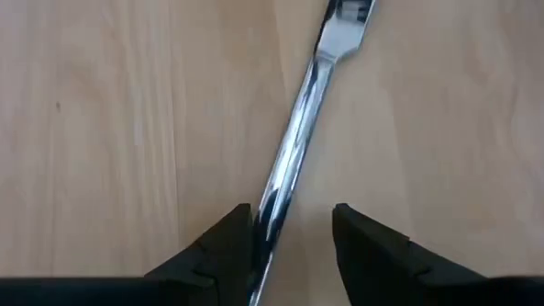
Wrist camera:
Input: Figure out the distance from the fingertips to the handle at (280, 182).
1: 3.6 cm
2: 1.7 cm
Output: 2
